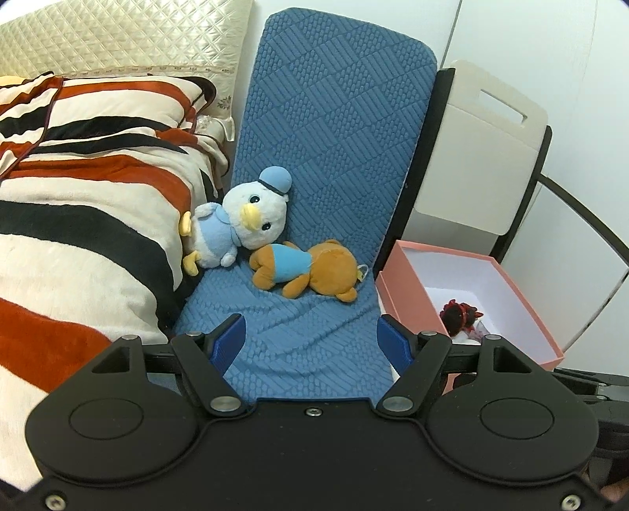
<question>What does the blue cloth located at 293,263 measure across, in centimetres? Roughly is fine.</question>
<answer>8 cm.</answer>
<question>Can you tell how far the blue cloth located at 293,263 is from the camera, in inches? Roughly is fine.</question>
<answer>24 in.</answer>
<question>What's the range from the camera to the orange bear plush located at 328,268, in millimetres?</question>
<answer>619 mm.</answer>
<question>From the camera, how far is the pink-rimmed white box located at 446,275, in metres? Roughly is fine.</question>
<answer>0.74 m.</answer>
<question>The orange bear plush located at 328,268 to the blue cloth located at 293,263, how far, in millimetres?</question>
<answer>74 mm.</answer>
